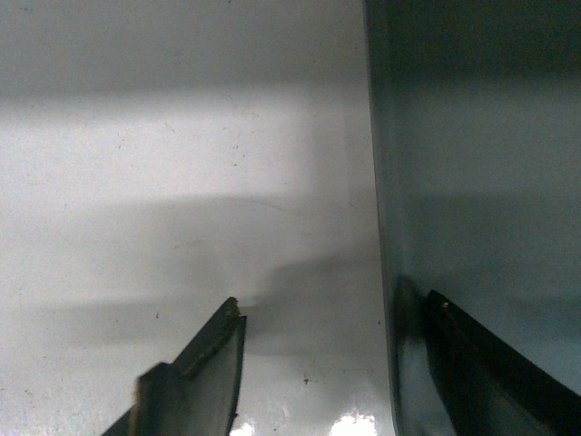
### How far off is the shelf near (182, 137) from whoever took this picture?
108 mm.

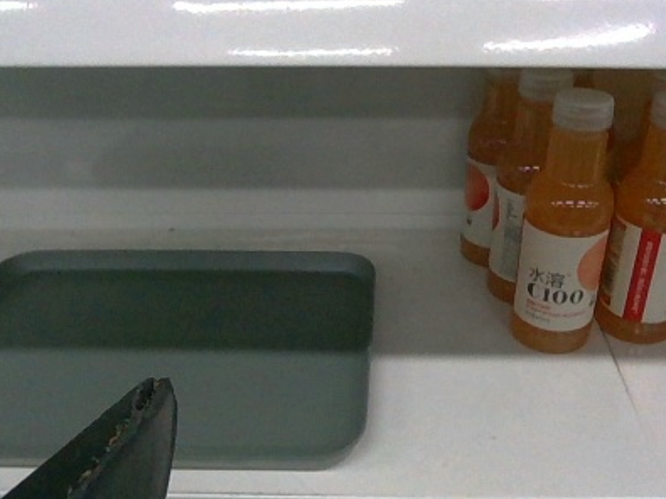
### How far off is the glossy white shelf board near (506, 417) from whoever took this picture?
453 mm.

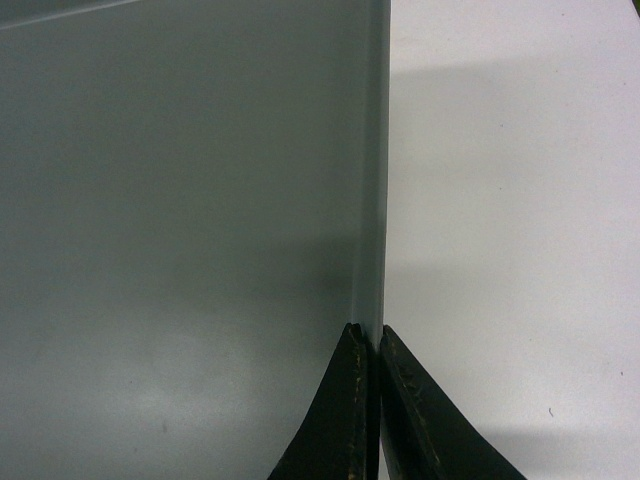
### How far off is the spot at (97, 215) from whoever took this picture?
140 mm.

